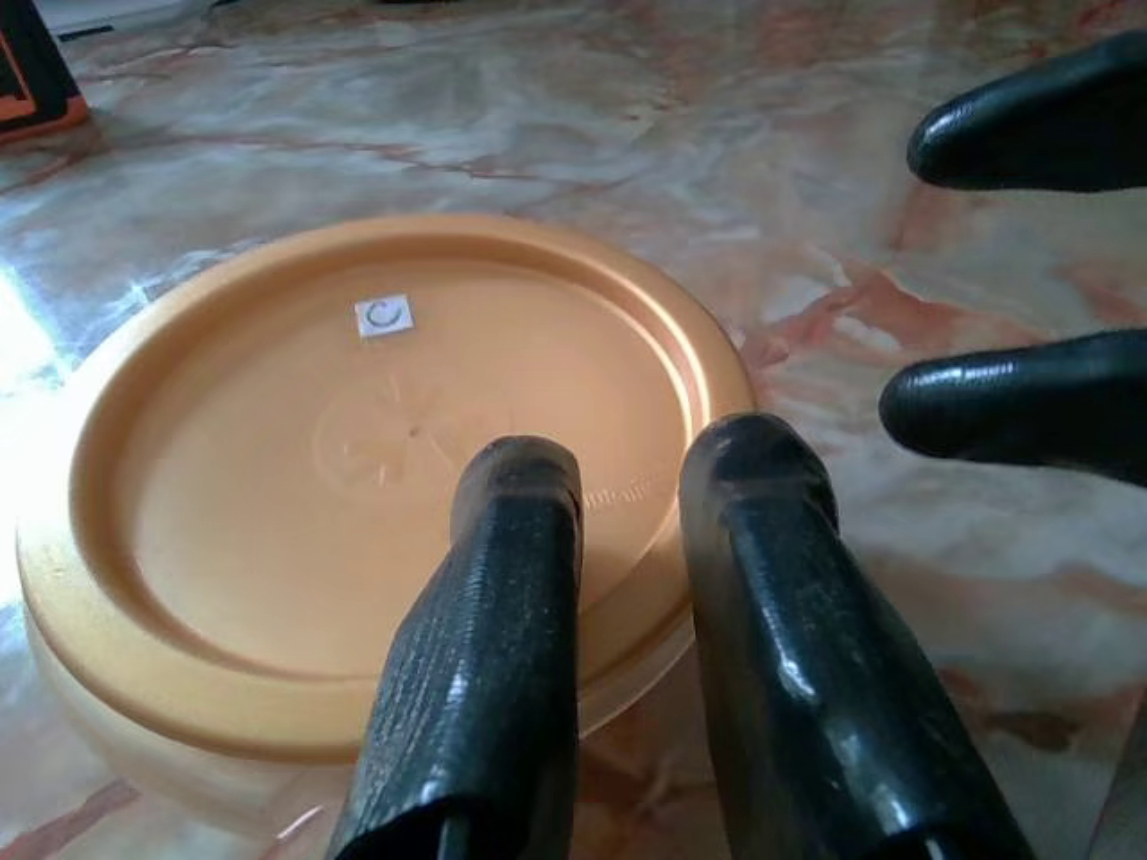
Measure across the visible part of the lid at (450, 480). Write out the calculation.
Physical size ≈ 11.8 cm
Edges: (27, 617), (748, 384)
Size in the image = √((748 - 27)² + (617 - 384)²) = 758 px
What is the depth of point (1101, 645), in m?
0.151
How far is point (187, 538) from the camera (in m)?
0.118
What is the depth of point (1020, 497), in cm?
18.0
